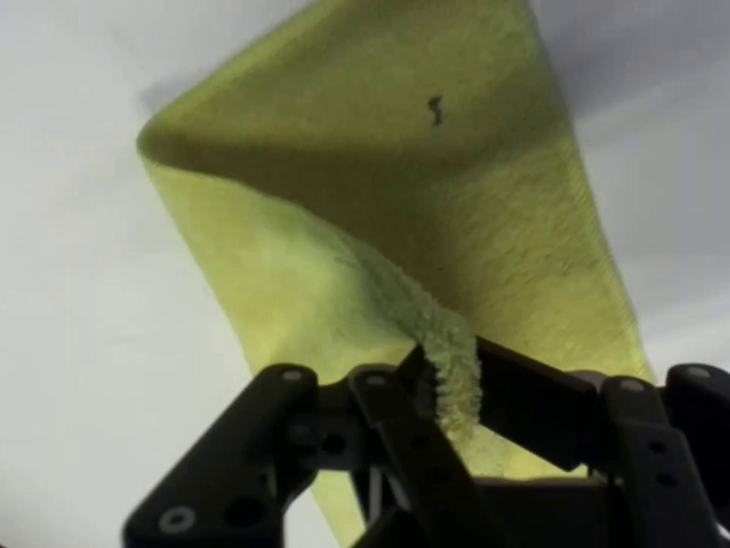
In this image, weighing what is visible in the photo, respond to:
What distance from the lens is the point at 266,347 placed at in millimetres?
234

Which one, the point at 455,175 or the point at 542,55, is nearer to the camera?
the point at 542,55

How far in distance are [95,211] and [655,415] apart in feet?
0.650

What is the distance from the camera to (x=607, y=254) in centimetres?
20.6

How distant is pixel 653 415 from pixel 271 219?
128mm

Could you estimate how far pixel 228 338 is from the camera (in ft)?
0.813

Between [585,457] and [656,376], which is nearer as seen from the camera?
[585,457]

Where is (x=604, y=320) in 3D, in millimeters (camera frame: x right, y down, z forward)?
(92, 18, 219)

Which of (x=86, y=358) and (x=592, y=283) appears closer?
(x=592, y=283)

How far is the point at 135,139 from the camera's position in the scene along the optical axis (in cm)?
19.4

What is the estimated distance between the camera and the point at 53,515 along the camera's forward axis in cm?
35.5

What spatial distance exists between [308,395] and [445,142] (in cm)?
10.3

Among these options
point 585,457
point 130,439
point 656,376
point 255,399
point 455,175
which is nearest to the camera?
point 585,457

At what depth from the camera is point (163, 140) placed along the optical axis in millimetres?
192

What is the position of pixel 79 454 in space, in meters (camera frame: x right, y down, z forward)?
(-0.162, 0.102, 0.311)

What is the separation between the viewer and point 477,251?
203mm

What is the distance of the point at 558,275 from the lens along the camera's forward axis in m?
0.208

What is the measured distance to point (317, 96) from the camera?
179mm

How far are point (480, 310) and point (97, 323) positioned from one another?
0.555 feet

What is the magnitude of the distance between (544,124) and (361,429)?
0.391ft

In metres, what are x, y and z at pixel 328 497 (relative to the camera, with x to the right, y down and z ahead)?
(-0.008, 0.048, 0.120)

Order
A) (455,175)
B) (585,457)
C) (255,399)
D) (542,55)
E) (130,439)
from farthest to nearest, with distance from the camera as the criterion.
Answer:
(130,439), (455,175), (542,55), (255,399), (585,457)

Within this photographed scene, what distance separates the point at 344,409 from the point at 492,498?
0.038 metres
